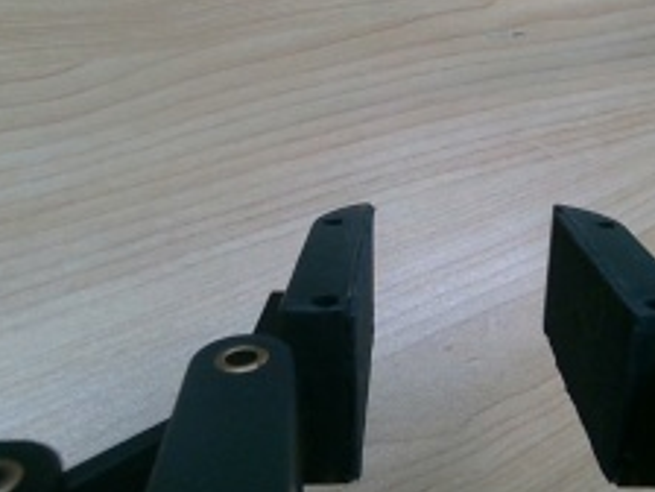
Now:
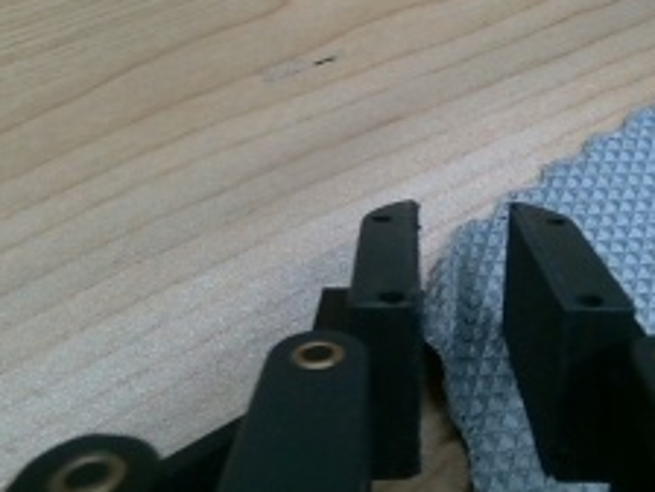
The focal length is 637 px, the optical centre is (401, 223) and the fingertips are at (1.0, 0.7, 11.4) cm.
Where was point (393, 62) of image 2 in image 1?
[556, 41]
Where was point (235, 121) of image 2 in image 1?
[476, 53]
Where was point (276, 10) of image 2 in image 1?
[487, 6]
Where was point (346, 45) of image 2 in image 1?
[528, 29]
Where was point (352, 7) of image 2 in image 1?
[528, 12]
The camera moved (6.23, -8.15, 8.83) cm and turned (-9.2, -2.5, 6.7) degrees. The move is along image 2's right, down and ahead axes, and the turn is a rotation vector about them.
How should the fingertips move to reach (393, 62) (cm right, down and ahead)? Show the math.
Same point in image 1: (556, 41)
Lens distortion: small
Corrected for the turn = (556, 41) rotated by (9.2, 2.5, -6.7) degrees = (566, -99)
Shift in x = 566 - 393 = 173 px
Pixels from centre = 566 - 401 = 165 px
Depth = (focal length · move right - pixels from centre · move ahead) / shift = (637 · 6.23 - 165 · 8.83) / 173 = (3968.51 - 1456.95) / 173 = 2511.56 / 173 = 14.5 cm
Right of the camera = (x - centre x) · depth / focal length = (393 - 401) · 14.5 / 637 = -0.2 cm
Down from the camera = (y - centre y) · depth / focal length = (62 - 223) · 14.5 / 637 = -3.7 cm
Offset = (right, down, depth) - fingertips = (-0.2, -3.7, 14.5) - (1.0, 0.7, 11.4) = (-1.2, -4.4, 3.1) cm
Between the fingers? no
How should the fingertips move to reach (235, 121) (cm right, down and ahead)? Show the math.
Same point in image 1: (476, 53)
Lens distortion: small
Corrected for the turn = (476, 53) rotated by (9.2, 2.5, -6.7) degrees = (482, -74)
Shift in x = 482 - 235 = 247 px
Pixels from centre = 482 - 401 = 81 px
Depth = (focal length · move right - pixels from centre · move ahead) / shift = (637 · 6.23 - 81 · 8.83) / 247 = (3968.51 - 715.23) / 247 = 3253.28 / 247 = 13.2 cm
Right of the camera = (x - centre x) · depth / focal length = (235 - 401) · 13.2 / 637 = -3.4 cm
Down from the camera = (y - centre y) · depth / focal length = (121 - 223) · 13.2 / 637 = -2.1 cm
Offset = (right, down, depth) - fingertips = (-3.4, -2.1, 13.2) - (1.0, 0.7, 11.4) = (-4.4, -2.8, 1.8) cm
Between the fingers? no
